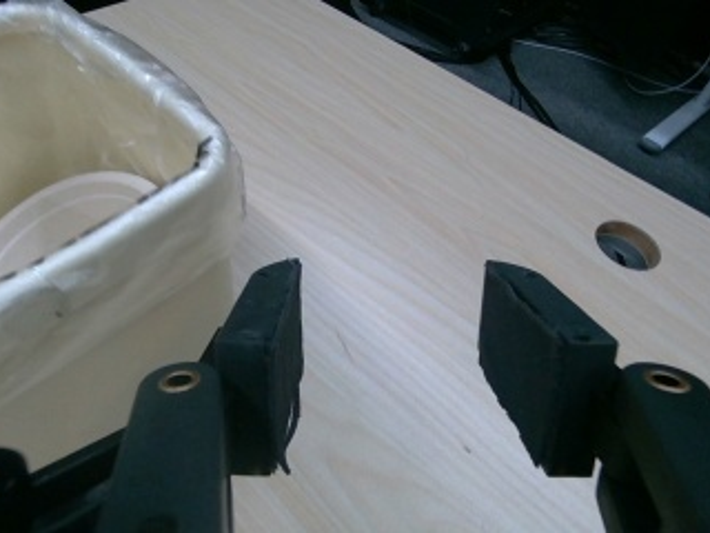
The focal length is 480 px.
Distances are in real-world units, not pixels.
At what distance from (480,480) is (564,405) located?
204 millimetres

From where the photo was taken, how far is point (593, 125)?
147.8cm

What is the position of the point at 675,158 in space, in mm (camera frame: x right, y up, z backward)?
(942, 316, -1417)

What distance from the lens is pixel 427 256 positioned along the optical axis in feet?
1.111

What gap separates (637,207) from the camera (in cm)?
39.3

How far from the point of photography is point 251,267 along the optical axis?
31.9cm

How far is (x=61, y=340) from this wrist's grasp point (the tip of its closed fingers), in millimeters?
107

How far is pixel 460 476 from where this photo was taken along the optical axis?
25.1cm

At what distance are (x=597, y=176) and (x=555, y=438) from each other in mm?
396

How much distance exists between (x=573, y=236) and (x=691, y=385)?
1.066ft

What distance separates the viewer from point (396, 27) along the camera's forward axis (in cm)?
168.2

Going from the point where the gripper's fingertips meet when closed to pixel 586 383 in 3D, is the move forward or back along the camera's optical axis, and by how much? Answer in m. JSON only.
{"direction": "back", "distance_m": 0.041}

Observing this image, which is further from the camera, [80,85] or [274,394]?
[80,85]

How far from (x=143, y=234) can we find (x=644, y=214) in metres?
0.384

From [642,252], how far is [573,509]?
0.719 feet

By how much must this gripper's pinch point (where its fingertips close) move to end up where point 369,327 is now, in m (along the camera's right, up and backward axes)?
(0.001, -0.031, -0.187)

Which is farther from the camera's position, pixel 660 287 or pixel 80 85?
pixel 660 287

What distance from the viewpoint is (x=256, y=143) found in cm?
39.2

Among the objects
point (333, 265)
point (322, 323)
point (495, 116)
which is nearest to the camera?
point (322, 323)

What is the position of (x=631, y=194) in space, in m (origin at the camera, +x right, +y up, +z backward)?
(0.230, 0.060, -0.403)

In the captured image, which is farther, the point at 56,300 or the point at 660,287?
the point at 660,287

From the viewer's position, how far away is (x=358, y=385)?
10.88 inches

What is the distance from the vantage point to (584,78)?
1.635 metres

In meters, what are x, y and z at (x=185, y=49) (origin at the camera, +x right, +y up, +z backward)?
(-0.165, 0.210, -0.465)

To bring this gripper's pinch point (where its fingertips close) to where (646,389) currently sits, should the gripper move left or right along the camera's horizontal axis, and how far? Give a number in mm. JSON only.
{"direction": "right", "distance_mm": 32}

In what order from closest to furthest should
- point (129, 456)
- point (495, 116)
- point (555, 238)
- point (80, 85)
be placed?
point (129, 456), point (80, 85), point (555, 238), point (495, 116)

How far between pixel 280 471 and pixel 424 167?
0.257m
